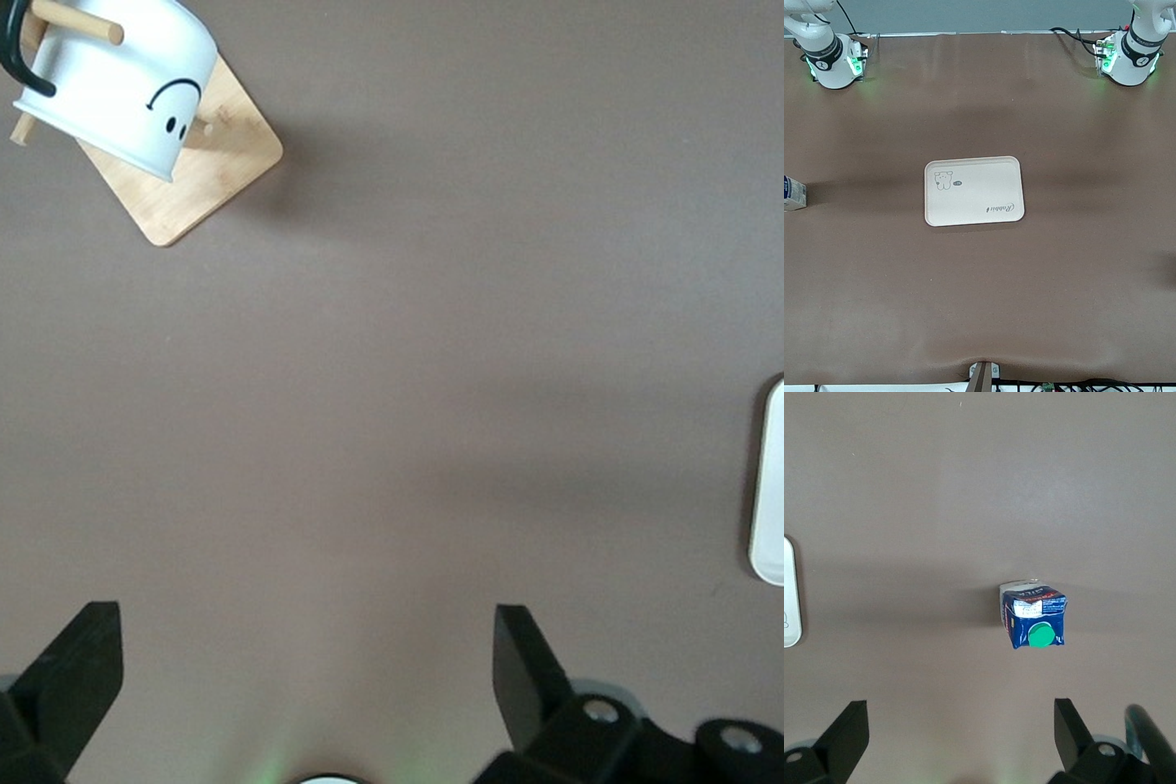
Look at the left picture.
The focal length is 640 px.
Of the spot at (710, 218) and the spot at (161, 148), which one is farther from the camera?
The spot at (710, 218).
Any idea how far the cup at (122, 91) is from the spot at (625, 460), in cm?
55.2 cm.
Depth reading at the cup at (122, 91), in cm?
33.2 cm.
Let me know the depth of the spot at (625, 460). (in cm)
65.8 cm.
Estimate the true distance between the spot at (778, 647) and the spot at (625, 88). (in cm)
59.1 cm.
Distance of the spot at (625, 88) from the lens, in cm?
60.5 cm.
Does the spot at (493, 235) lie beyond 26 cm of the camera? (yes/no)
Yes.
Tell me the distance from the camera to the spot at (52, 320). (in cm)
63.2 cm.
